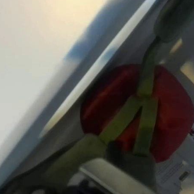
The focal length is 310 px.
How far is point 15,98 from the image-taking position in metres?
0.300

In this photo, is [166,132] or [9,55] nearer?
[166,132]

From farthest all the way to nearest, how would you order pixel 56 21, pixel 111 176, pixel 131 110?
pixel 56 21, pixel 131 110, pixel 111 176

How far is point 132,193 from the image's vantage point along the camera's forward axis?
0.096m

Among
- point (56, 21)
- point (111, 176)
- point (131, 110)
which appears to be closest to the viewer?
point (111, 176)

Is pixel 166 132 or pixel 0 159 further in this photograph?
pixel 0 159

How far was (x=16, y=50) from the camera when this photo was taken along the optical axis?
0.288m

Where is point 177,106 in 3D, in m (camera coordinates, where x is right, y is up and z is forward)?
(0.058, -0.007, 0.221)

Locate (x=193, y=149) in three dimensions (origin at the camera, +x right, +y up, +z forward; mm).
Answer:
(87, -48, 275)

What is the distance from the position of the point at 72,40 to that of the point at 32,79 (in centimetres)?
5.1

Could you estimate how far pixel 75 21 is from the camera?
270 millimetres

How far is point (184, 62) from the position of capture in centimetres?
25.6

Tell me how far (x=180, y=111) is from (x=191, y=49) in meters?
0.061

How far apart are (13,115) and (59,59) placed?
0.070 m

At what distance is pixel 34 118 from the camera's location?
0.302 meters

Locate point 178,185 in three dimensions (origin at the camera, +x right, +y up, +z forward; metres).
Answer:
(0.077, -0.084, 0.287)

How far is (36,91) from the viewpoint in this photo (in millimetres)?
294

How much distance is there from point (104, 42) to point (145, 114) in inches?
3.39

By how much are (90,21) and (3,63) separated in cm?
8.7

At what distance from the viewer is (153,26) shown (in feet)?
0.820

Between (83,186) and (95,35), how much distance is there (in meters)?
0.181

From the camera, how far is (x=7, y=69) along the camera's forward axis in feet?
0.965

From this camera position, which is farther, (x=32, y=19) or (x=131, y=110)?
(x=32, y=19)
